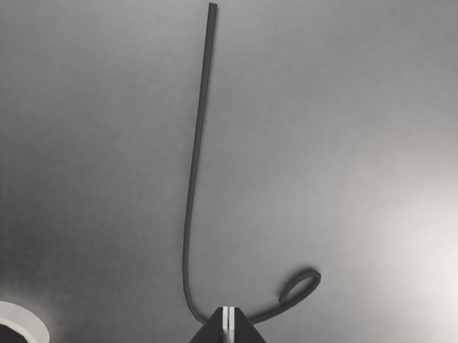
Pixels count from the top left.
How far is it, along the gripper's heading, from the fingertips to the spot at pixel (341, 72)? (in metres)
0.064 m
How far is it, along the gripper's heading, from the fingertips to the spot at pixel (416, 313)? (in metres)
0.125 m
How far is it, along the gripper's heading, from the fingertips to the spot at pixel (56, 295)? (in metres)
0.143 m
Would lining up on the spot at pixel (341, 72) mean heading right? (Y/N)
Y
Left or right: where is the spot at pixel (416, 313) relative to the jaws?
right
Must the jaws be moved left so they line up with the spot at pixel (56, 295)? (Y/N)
Y
